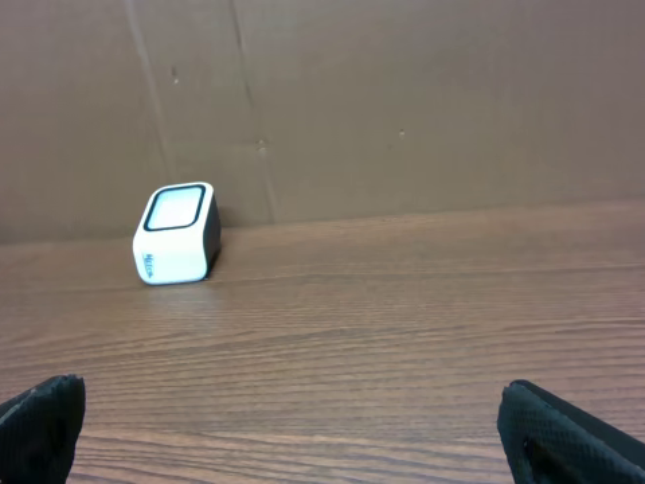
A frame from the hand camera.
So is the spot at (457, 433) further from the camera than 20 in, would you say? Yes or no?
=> no
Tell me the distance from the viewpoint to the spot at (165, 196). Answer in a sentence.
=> The spot at (165, 196) is at a depth of 0.555 m.
